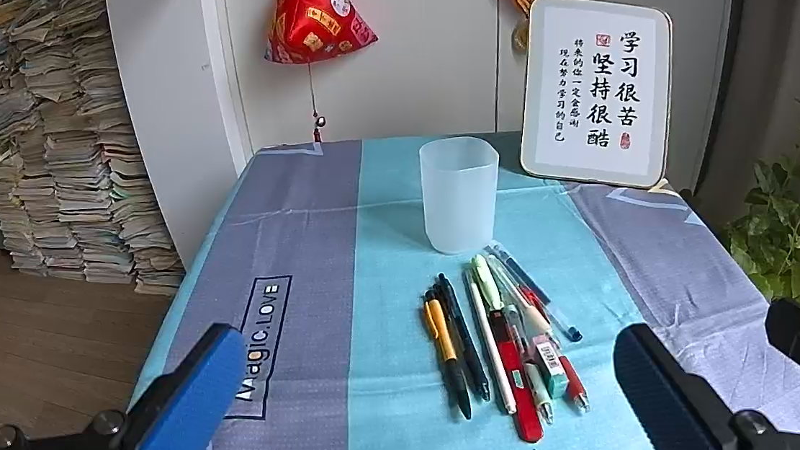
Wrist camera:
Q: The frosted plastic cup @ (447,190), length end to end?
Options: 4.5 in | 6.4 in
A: 4.5 in
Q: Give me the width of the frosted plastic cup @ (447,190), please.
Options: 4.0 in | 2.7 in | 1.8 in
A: 2.7 in
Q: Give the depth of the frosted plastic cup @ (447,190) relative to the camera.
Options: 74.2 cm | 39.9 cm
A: 39.9 cm
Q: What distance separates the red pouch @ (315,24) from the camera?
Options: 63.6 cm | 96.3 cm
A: 63.6 cm
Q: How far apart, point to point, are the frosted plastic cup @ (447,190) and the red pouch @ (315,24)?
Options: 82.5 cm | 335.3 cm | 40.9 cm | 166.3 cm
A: 40.9 cm
